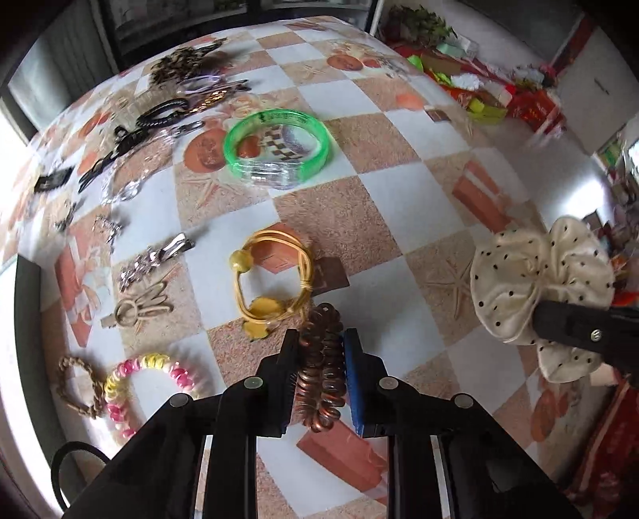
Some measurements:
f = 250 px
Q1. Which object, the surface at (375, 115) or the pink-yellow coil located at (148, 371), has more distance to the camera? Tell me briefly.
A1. The surface at (375, 115) sits farther back.

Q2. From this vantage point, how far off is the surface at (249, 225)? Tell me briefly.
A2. Depth: 17.5 centimetres.

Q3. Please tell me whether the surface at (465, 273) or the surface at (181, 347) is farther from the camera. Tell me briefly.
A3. Farther: the surface at (465, 273)

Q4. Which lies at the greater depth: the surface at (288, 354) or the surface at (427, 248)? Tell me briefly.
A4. The surface at (427, 248) is farther.

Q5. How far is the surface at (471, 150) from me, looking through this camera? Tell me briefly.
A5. Around 22.4 centimetres.

